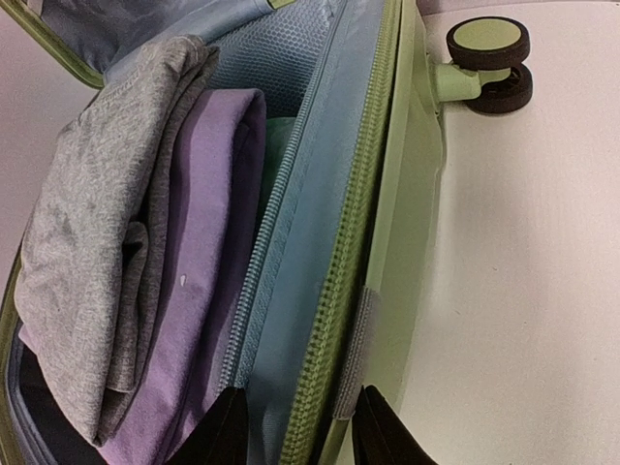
Q: What's the distance from my viewpoint to pixel (145, 278)?
[1] 3.1 in [2] 1.7 in [3] 5.6 in
A: 3
Q: How much distance separates the camera from the suitcase wheel at (487, 44)?
[1] 6.2 in [2] 21.7 in [3] 40.6 in [4] 11.6 in
A: 1
Q: Along the viewing direction, how far away is pixel (544, 419)?
[1] 2.8 in [2] 4.6 in
A: 2
Q: checking depth order, pixel (254, 277) or pixel (175, 341) nearer the camera?
[1] pixel (254, 277) [2] pixel (175, 341)
A: 1
Q: I need the actual distance from the suitcase wheel at (487, 44) to pixel (175, 341), not the on-screen one.
[1] 9.2 in [2] 17.6 in
A: 1
Q: Taking pixel (223, 127) as the reference, how far behind it is pixel (482, 103) in depth?
[1] 0.7 in [2] 1.1 in [3] 0.5 in [4] 1.6 in
A: 4
Q: Pixel (201, 387) — depth?
[1] 21.8 in [2] 10.9 in [3] 5.5 in
A: 3
